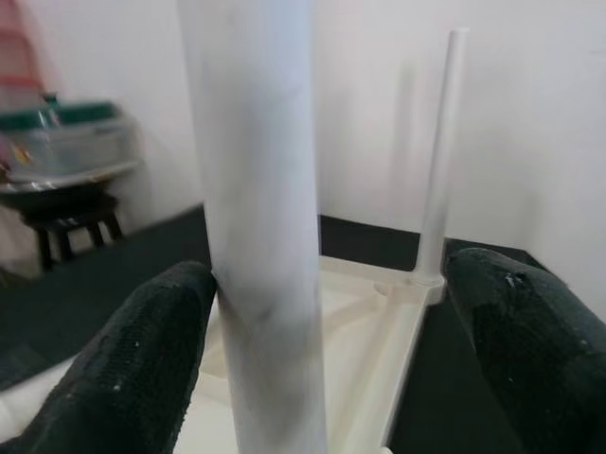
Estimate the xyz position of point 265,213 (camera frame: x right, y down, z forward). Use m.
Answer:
(-0.009, -0.004, 0.085)

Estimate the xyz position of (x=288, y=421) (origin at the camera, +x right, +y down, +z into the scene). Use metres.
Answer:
(-0.005, 0.051, 0.102)

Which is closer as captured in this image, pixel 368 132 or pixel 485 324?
pixel 485 324

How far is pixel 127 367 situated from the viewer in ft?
0.20

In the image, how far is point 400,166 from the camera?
2.686 feet

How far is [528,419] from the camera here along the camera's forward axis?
6.6cm

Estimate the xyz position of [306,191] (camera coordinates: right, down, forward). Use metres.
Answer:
(0.000, -0.009, 0.090)

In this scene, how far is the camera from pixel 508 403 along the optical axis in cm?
7.1

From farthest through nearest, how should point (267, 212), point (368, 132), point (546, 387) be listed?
point (368, 132) → point (267, 212) → point (546, 387)

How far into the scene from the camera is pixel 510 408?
70 millimetres

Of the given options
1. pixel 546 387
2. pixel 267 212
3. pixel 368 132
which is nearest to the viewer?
pixel 546 387

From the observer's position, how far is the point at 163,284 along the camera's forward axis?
3.14 inches

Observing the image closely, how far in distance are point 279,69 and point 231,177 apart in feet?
0.08

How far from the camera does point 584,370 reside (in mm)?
58

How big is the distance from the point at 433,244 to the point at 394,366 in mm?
234

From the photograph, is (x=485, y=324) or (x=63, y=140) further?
(x=63, y=140)

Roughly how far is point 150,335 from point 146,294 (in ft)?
0.04

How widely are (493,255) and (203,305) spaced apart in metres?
0.07

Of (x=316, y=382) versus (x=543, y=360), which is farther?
(x=316, y=382)

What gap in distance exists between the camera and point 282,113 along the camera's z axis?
80 mm

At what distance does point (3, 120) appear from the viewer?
2.819 ft

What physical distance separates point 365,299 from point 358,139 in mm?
409

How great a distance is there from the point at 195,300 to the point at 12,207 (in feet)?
3.59
